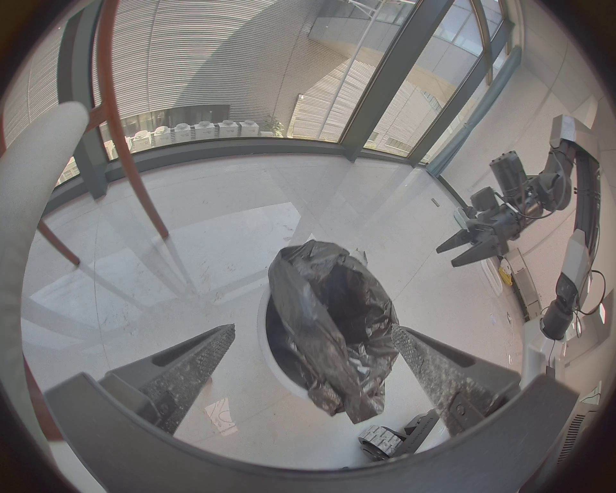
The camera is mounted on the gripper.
### What depth would a depth sensor at the camera report for pixel (185, 212), in millimetres?
approximately 480 millimeters

### How far is pixel (163, 298) from where the picture was taken, in millimetres?
approximately 335 millimeters

### Find the real distance, not the image one, between pixel (435, 115) and pixel (310, 181). Give it in millimetres.
approximately 2050 millimeters

